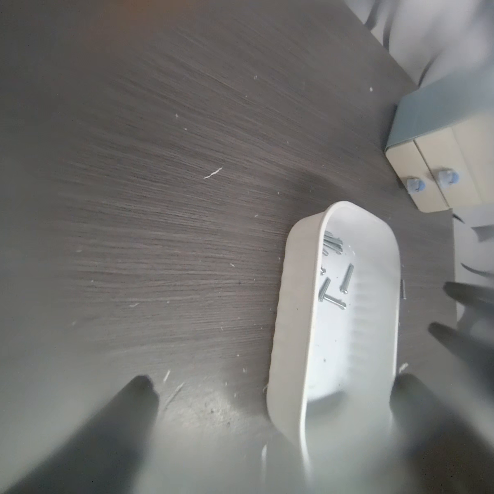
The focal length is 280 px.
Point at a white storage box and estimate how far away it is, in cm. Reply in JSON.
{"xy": [334, 347], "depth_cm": 35.7}
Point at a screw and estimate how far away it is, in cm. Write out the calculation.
Pixel: (348, 275)
Edge pixels: (342, 292), (350, 263)
Size in pixels = sqrt((350 - 342)**2 + (292 - 263)**2) = 30 px
Physical size ~ 3.9 cm
Depth = focal length * physical size / size in pixels = 280 * 3.9 / 30 = 36.4 cm
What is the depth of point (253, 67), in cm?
30.7
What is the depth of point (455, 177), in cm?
44.8
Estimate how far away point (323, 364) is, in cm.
34.3
